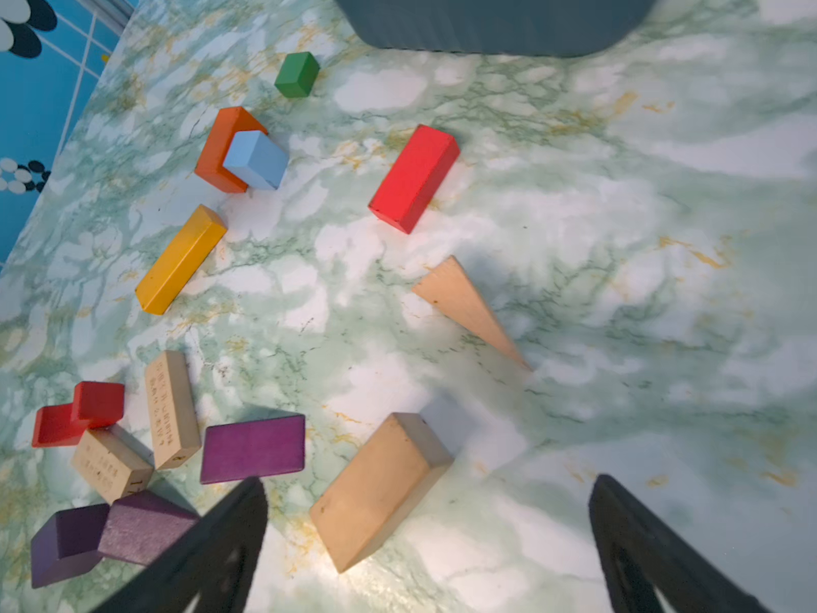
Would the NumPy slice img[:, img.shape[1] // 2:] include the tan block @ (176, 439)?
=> No.
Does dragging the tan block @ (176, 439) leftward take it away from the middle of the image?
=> Yes.
